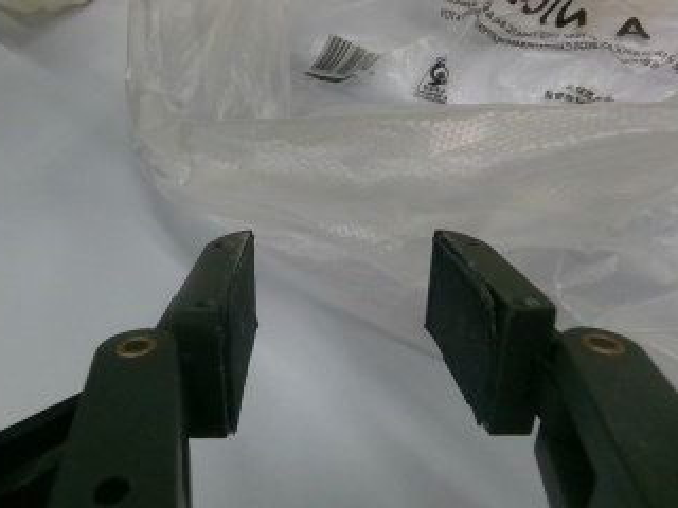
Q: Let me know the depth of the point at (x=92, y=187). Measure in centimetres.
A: Estimated at 21.4 cm.
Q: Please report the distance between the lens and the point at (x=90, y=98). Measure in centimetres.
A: Somewhere near 24.7 cm.
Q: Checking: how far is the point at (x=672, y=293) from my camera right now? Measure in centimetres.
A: I'd say 12.5 cm.
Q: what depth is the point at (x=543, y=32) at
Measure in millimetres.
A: Estimated at 205 mm.
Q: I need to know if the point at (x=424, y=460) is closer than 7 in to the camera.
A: Yes.
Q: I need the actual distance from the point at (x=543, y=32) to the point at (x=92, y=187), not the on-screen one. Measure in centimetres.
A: Around 21.8 cm, point to point.
